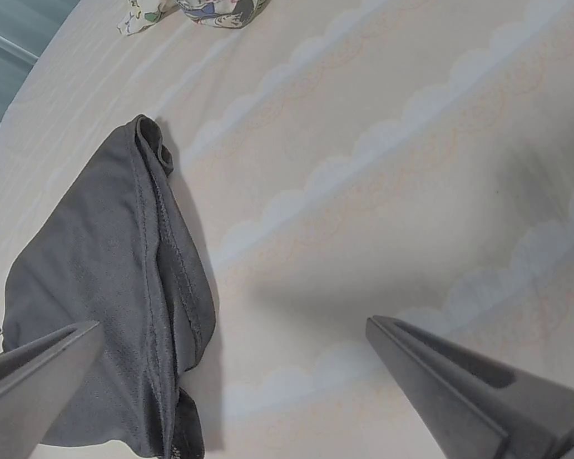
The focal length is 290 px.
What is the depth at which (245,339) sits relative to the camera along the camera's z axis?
0.463ft

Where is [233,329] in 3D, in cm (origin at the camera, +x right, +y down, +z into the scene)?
(-2.6, 5.2, 14.6)

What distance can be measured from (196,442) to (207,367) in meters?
0.042

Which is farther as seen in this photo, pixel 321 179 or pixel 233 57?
pixel 233 57

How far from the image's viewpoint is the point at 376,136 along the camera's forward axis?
0.131 meters

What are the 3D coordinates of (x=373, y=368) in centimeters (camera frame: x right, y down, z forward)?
(3.6, 5.6, 11.3)

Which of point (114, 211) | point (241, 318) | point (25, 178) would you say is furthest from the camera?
point (25, 178)

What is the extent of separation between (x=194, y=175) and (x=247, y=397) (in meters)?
0.135

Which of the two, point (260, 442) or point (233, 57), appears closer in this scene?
point (260, 442)

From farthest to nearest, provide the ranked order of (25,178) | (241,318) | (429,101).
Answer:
(25,178), (241,318), (429,101)

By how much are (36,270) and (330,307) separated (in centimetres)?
27.3

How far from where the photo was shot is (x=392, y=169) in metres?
0.126

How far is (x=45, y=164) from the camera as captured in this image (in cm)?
34.8

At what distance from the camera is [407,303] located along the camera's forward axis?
0.113 meters

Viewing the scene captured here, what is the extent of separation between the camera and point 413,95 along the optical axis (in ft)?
0.412

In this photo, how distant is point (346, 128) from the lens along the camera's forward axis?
139 millimetres

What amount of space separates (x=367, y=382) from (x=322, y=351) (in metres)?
0.022

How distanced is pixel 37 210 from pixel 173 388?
371 mm

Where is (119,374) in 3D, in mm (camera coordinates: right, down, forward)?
(-95, 91, 147)

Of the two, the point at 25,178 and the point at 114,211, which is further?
the point at 25,178

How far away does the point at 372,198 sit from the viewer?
0.128m

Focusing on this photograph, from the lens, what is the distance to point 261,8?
0.185 meters

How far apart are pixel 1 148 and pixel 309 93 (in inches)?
46.12
